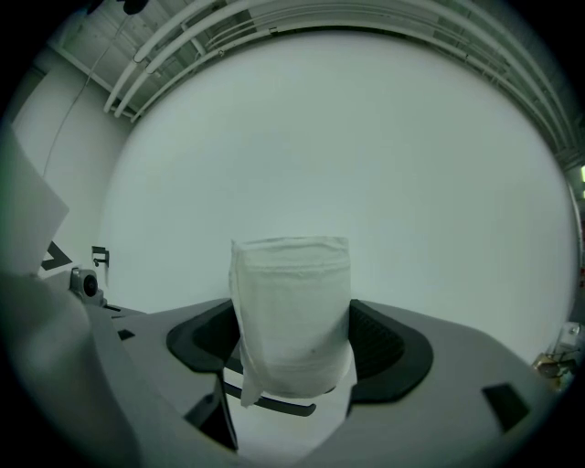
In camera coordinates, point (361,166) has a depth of 19.6 cm.
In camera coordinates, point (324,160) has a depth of 21.0 cm.
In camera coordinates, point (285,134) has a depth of 22.9 cm.
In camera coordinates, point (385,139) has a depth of 19.4 cm.
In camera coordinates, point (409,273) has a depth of 15.9 cm.
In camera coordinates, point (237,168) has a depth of 22.9 cm.
